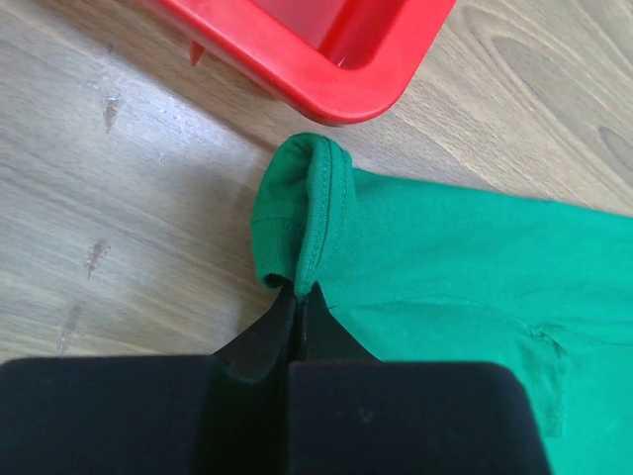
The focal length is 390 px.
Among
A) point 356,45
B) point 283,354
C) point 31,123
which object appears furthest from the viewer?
point 31,123

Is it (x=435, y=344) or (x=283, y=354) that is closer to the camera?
(x=283, y=354)

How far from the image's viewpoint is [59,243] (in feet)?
0.523

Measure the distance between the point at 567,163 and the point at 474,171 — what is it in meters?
0.069

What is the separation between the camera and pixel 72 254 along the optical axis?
162 millimetres

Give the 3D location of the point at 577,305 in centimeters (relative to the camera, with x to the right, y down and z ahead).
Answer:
(16.5, 4.0, 24.5)

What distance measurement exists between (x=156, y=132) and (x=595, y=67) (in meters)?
0.250

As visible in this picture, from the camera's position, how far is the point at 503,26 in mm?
206

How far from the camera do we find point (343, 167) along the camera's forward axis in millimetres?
153

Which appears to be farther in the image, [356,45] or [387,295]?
[387,295]

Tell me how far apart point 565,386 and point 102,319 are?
0.285m

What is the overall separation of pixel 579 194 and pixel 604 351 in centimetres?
11.6

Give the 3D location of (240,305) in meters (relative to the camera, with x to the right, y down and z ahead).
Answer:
(-0.038, 0.030, 0.187)

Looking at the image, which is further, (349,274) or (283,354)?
(349,274)

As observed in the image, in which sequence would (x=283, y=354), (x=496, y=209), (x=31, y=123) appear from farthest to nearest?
(x=496, y=209) → (x=31, y=123) → (x=283, y=354)

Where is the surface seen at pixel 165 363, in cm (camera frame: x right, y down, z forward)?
(-1.3, 1.0, 3.3)

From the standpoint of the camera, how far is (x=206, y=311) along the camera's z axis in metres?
0.182

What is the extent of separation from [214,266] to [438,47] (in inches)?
6.17

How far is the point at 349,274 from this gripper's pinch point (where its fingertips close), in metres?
0.044

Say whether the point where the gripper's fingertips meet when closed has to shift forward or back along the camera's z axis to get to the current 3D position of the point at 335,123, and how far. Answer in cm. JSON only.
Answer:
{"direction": "back", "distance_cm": 4.1}

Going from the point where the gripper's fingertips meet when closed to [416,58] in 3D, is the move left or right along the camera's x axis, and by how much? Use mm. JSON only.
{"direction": "right", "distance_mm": 34}

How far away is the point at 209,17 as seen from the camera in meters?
0.091

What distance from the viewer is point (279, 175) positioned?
0.548ft

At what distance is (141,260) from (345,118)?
0.378 ft

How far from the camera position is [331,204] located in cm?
14.7

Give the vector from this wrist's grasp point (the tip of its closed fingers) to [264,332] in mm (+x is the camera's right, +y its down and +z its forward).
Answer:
(-7, 3, -55)

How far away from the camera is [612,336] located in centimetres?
26.2
